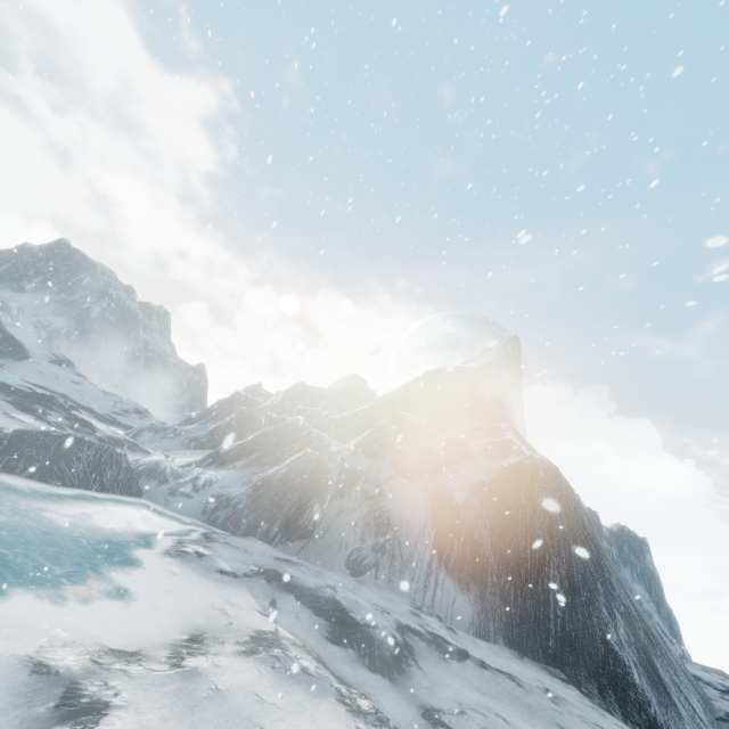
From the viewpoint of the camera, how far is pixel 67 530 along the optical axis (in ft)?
28.5

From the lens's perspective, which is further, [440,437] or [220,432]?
[220,432]

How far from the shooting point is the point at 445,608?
1500cm

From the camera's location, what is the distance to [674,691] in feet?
52.6

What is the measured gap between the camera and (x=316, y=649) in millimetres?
7398

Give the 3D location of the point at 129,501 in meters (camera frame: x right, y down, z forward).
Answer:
(-8.16, 4.76, 12.64)

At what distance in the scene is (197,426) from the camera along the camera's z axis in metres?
29.9

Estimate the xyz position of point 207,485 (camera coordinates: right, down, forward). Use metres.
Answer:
(-6.78, 5.25, 15.77)

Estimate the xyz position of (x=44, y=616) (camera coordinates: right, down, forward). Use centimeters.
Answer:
(-445, 352, 508)

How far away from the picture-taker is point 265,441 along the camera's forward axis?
20094 millimetres

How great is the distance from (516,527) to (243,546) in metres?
14.4

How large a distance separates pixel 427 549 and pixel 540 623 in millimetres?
5522

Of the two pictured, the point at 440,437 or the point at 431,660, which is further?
the point at 440,437

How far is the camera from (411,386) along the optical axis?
46094mm

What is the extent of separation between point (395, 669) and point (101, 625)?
602cm

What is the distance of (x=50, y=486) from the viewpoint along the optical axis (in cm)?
1010

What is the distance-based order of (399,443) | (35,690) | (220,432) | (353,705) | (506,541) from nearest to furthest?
(35,690), (353,705), (506,541), (399,443), (220,432)

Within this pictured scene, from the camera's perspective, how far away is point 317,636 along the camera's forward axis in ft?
26.3

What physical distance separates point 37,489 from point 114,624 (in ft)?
21.0

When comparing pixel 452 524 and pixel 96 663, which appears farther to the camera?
pixel 452 524

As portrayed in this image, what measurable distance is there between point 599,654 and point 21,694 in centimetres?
1990

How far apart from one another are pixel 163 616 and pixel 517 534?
17.8 metres

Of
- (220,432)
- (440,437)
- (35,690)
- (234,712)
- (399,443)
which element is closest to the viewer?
(35,690)
